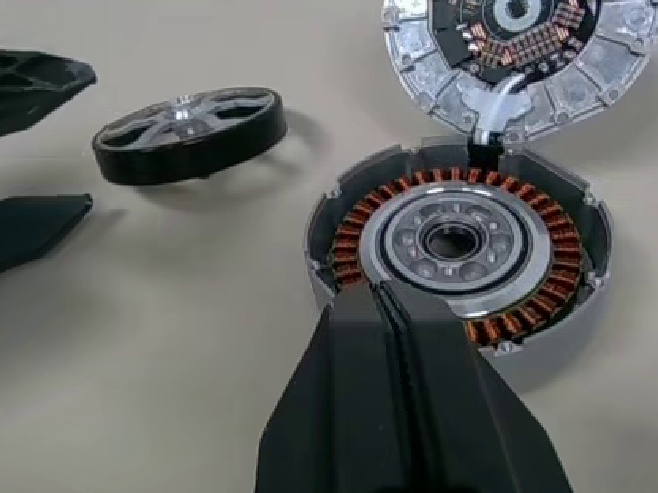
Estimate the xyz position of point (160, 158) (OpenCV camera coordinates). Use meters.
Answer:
(-0.063, -0.033, 0.231)

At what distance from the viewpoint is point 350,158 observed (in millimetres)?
270

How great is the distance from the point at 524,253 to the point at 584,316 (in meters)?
0.031

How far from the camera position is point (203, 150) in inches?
9.14

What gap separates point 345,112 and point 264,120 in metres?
0.058

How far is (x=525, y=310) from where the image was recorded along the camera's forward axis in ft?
0.588

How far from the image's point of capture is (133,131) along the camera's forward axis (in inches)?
10.03

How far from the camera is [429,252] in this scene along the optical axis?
196 mm

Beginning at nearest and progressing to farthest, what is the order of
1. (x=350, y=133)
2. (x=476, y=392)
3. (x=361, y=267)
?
1. (x=476, y=392)
2. (x=361, y=267)
3. (x=350, y=133)

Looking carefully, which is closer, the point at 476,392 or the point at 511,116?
the point at 476,392

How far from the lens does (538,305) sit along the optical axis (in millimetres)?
179

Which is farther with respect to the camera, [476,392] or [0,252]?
[0,252]

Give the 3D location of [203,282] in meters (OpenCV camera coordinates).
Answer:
(-0.047, 0.013, 0.234)

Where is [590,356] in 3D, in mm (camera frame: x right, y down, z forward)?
(79, 33, 193)

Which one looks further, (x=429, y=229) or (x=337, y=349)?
(x=429, y=229)

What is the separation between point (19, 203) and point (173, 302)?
0.272 ft

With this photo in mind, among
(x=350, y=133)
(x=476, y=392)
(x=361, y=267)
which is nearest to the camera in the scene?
(x=476, y=392)

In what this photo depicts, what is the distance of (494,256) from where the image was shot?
0.192m

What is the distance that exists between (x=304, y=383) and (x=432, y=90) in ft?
0.566

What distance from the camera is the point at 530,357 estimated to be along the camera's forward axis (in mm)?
195

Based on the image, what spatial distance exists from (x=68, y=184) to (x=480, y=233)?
193mm

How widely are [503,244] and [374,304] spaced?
0.121m

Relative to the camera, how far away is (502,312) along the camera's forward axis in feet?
0.592
